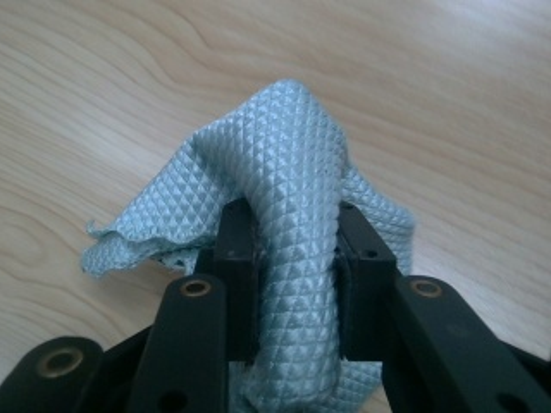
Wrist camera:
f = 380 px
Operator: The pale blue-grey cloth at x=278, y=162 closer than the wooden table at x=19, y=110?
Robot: yes
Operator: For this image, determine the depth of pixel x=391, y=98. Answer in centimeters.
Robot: Maybe 17.2 cm.
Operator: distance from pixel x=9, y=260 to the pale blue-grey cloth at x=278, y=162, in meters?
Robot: roughly 0.118 m
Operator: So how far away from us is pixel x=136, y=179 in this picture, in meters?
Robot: The camera is 0.151 m from pixel x=136, y=179.
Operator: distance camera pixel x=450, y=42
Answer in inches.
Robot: Depth: 7.3 in.
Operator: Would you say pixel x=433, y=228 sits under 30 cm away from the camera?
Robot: yes
